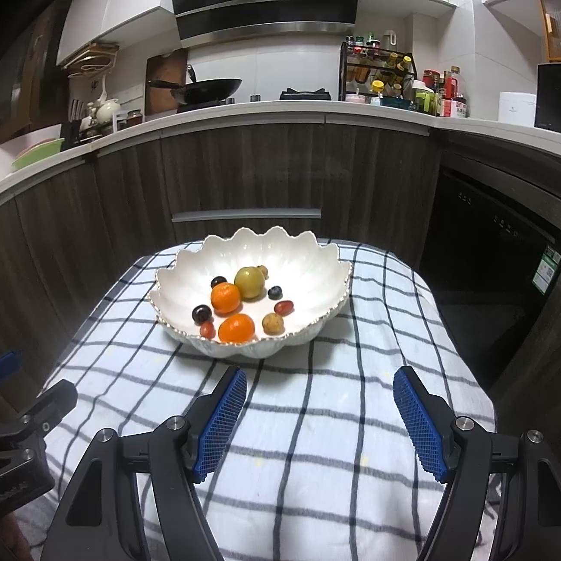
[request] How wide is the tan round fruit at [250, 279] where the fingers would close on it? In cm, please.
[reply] Approx. 4.0 centimetres
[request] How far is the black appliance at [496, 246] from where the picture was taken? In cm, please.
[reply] Approx. 51.2 centimetres
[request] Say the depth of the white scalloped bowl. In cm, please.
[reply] Approx. 42.3 centimetres
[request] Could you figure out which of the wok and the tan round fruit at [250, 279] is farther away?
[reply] The wok
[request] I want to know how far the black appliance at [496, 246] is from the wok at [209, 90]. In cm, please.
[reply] Approx. 114.9 centimetres
